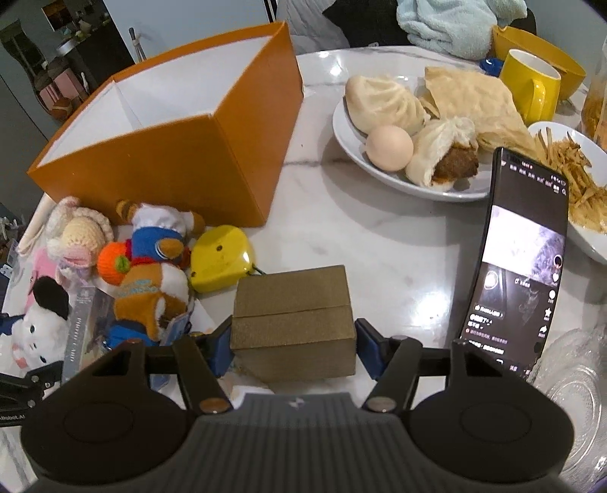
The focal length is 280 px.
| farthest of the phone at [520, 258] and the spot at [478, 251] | the spot at [478, 251] |
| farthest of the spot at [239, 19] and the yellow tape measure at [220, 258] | the spot at [239, 19] |
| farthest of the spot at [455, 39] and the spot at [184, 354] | the spot at [455, 39] |
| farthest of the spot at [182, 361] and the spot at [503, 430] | the spot at [182, 361] |
